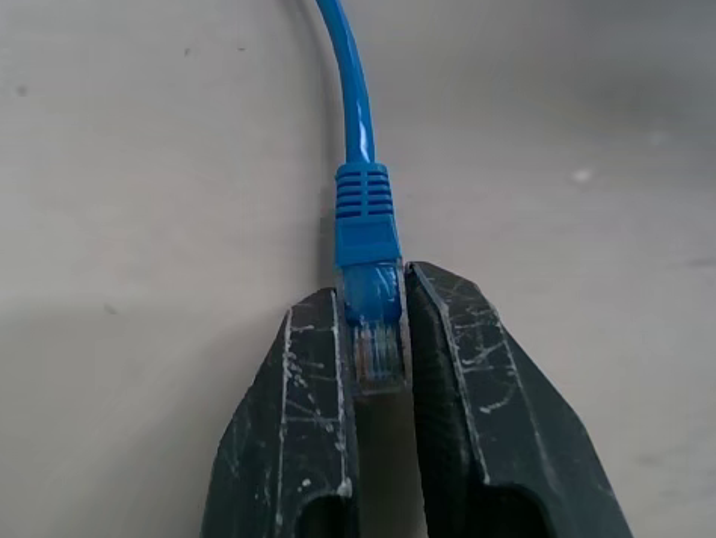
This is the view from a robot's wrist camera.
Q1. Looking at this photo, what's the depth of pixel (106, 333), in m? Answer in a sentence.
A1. From the viewpoint of this photo, pixel (106, 333) is 0.102 m away.

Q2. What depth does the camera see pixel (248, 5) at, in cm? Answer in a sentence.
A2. From the viewpoint of this photo, pixel (248, 5) is 13.6 cm away.

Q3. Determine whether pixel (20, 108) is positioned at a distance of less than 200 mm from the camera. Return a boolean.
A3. True

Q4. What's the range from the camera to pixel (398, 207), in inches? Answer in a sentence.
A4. Pixel (398, 207) is at a depth of 4.5 in.

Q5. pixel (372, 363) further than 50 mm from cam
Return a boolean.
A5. True

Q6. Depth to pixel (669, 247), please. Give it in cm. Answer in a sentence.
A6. Pixel (669, 247) lies at roughly 11.2 cm from the camera.

